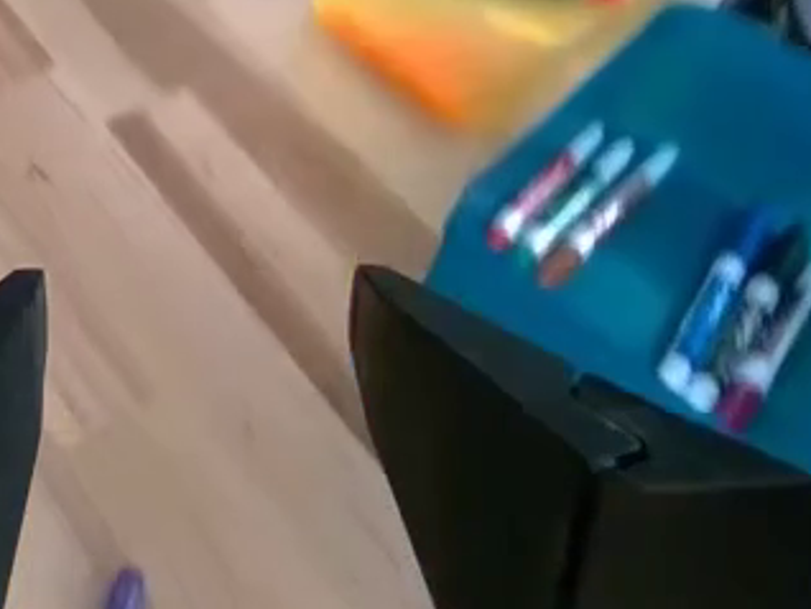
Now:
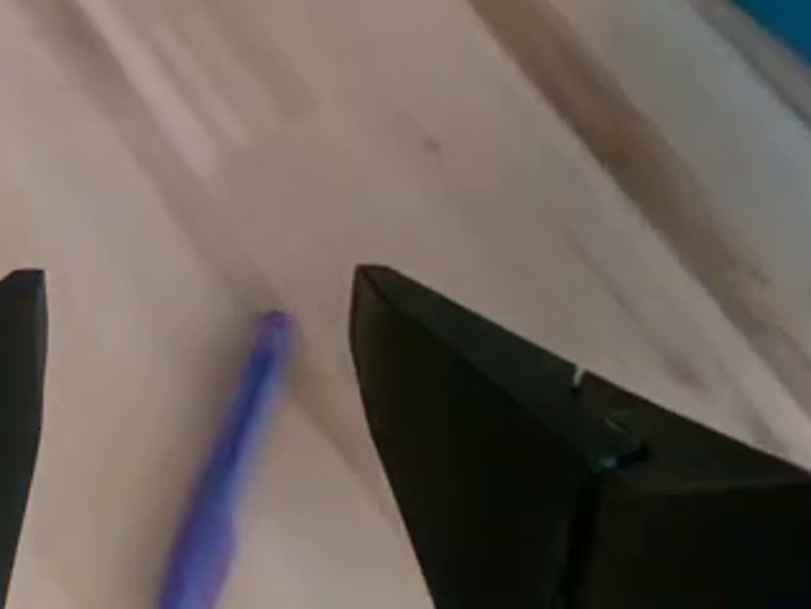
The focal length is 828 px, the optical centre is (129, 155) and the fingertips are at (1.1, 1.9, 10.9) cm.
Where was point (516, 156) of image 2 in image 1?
[307, 440]
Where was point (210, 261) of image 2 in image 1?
[67, 521]
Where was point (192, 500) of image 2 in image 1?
out of view
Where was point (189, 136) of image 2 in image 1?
[56, 414]
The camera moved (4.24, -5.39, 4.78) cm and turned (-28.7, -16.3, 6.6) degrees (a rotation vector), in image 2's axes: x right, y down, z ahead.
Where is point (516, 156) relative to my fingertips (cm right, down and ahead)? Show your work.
Same point in image 1: (307, 440)
Lens distortion: small
With the camera's turn undone = (307, 440) rotated by (28.7, 16.3, -6.6) degrees = (579, -20)
Parallax in y = -20 - 156 = -176 px
Pixels from centre = -20 - 155 = -175 px
Depth = (focal length * move down - pixels from centre * move ahead) / parallax = (828 * (-5.39) - (-175) * 4.78) / (-176) = (-4462.92 - (-836.5)) / (-176) = -3626.42 / (-176) = 20.6 cm
Right of the camera = (x - centre x) * depth / focal length = (516 - 129) * 20.6 / 828 = 9.6 cm
Down from the camera = (y - centre y) * depth / focal length = (156 - 155) * 20.6 / 828 = 0.0 cm
Offset = (right, down, depth) - fingertips = (9.6, 0.0, 20.6) - (1.1, 1.9, 10.9) = (8.5, -1.9, 9.7) cm
Is that point where the fingertips would close? no
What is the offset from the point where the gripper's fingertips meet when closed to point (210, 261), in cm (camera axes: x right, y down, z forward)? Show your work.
Same point in image 1: (67, 521)
Lens distortion: small
With the camera's turn undone = (67, 521) rotated by (28.7, 16.3, -6.6) degrees = (322, 77)
Parallax in y = 77 - 261 = -184 px
Pixels from centre = 77 - 155 = -78 px
Depth = (focal length * move down - pixels from centre * move ahead) / parallax = (828 * (-5.39) - (-78) * 4.78) / (-184) = (-4462.92 - (-372.84)) / (-184) = -4090.08 / (-184) = 22.2 cm
Right of the camera = (x - centre x) * depth / focal length = (210 - 129) * 22.2 / 828 = 2.2 cm
Down from the camera = (y - centre y) * depth / focal length = (261 - 155) * 22.2 / 828 = 2.8 cm
Offset = (right, down, depth) - fingertips = (2.2, 2.8, 22.2) - (1.1, 1.9, 10.9) = (1.1, 0.9, 11.3) cm
Is that point where the fingertips would close? no
